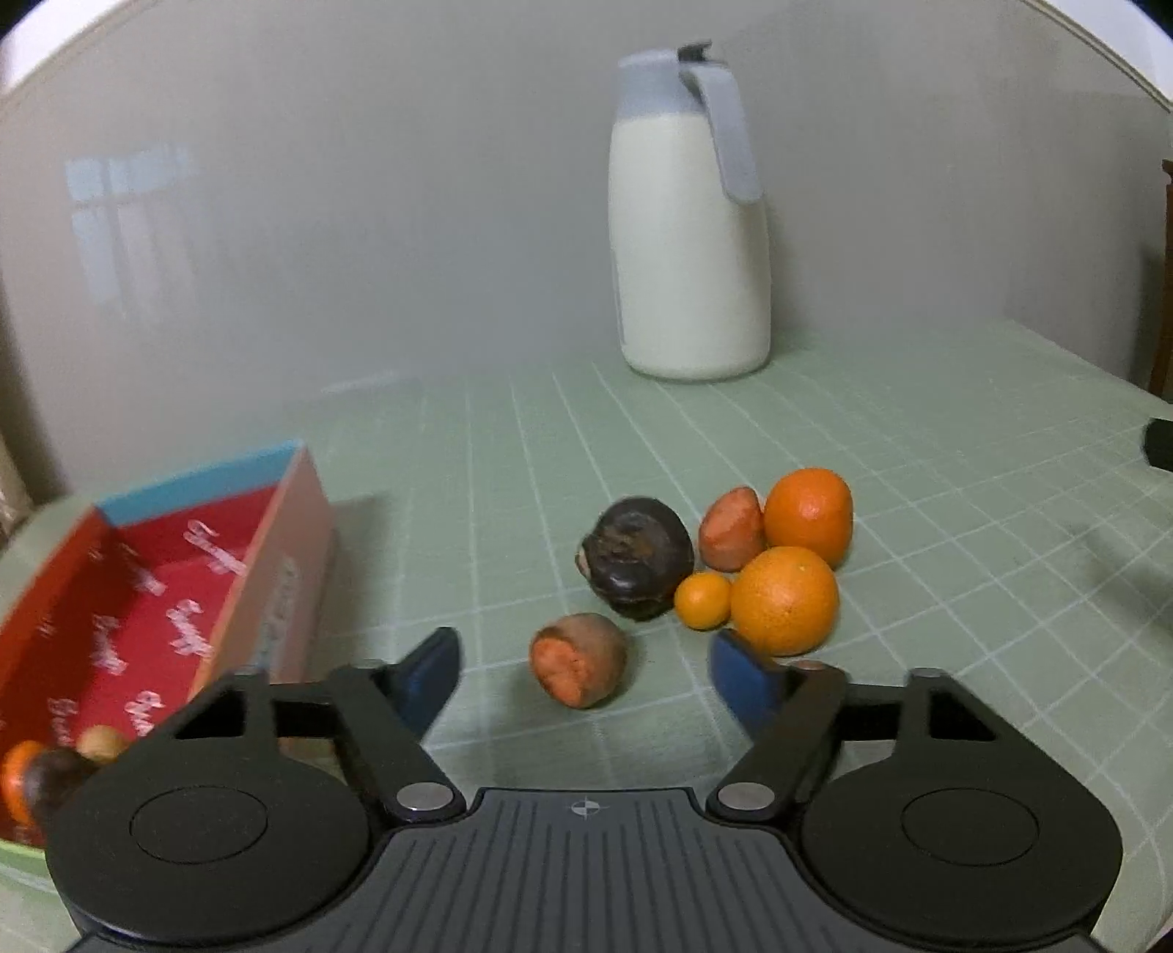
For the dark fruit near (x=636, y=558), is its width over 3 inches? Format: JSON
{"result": false}
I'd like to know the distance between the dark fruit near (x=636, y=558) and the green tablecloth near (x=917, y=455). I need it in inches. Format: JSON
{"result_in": 8.2}
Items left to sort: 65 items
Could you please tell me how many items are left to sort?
There are 65 items left to sort.
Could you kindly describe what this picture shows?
A black gripper reaches over a pale green surface with a grid of light lines, where small fruit-like items lie near an open red-lined box, with a tall pale jug standing behind them.
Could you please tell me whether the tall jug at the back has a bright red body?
No, the tall jug's body is white or cream, with a grey top and handle.
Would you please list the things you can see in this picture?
I can see a tall jug, an open box with a red inside, several round orange, brown and dark fruit-like items, a green surface with pale lines, and a black gripper.
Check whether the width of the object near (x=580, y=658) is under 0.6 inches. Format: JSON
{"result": false}
